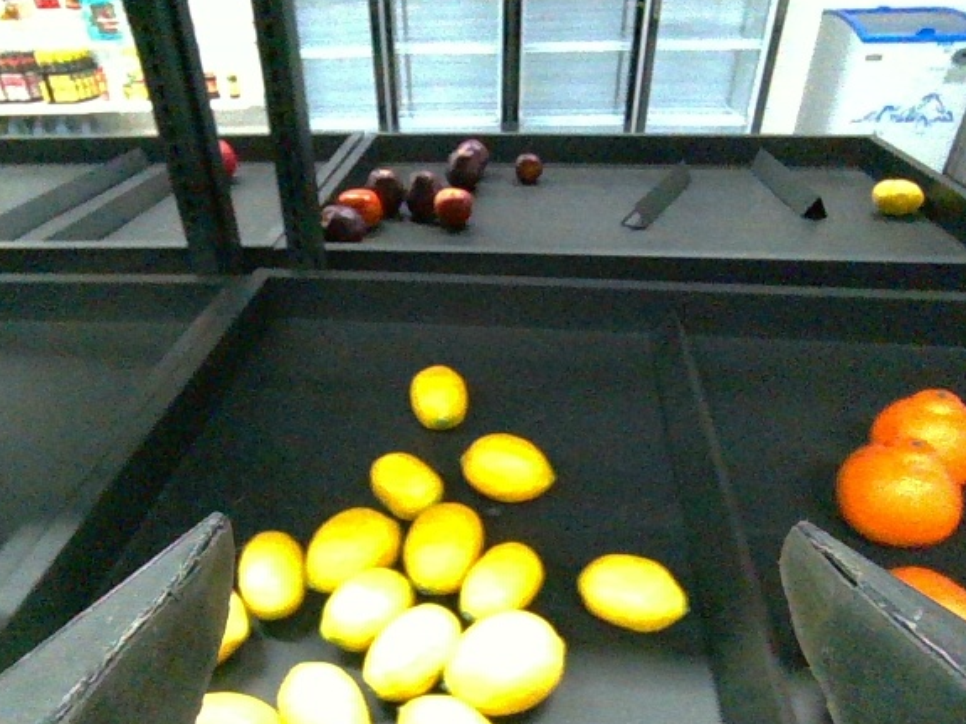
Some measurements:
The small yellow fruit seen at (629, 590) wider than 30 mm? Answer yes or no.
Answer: Yes
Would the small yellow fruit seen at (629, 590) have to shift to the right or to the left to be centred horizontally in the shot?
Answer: Left
